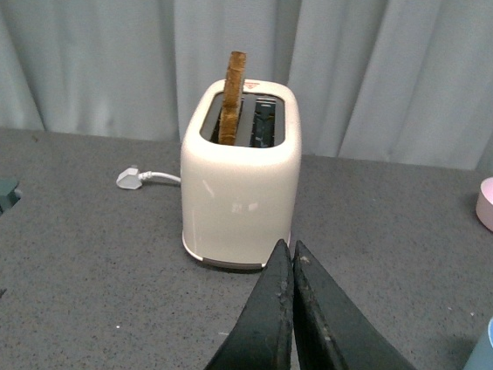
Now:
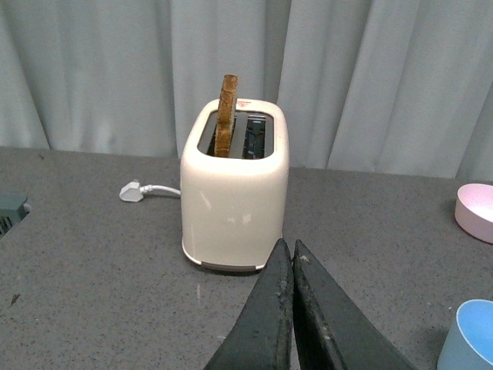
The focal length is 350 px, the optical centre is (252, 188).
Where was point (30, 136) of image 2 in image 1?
[23, 116]
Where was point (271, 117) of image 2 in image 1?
[282, 100]
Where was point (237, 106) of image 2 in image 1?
[245, 88]
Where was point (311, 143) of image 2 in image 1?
[323, 129]
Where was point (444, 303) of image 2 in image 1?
[466, 308]
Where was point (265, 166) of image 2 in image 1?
[275, 155]
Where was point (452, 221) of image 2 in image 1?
[473, 216]
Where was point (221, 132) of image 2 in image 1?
[226, 116]
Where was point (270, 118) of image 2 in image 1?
[280, 101]
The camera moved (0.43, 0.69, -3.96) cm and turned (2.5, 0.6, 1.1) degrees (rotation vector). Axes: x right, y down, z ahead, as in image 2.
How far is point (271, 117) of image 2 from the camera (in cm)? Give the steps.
Match in image 1: (282, 100)
Lens distortion: small
With the camera's turn undone = (282, 100) rotated by (-2.5, -0.6, -1.1) degrees = (277, 116)
Shift in x = 277 - 271 = 6 px, too small to triangulate
Estimated depth ≈ 48.8 cm
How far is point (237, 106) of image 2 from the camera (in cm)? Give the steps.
Match in image 1: (245, 88)
Lens distortion: small
With the camera's turn undone = (245, 88) rotated by (-2.5, -0.6, -1.1) degrees = (240, 104)
Shift in x = 240 - 237 = 3 px, too small to triangulate
Estimated depth ≈ 50.9 cm
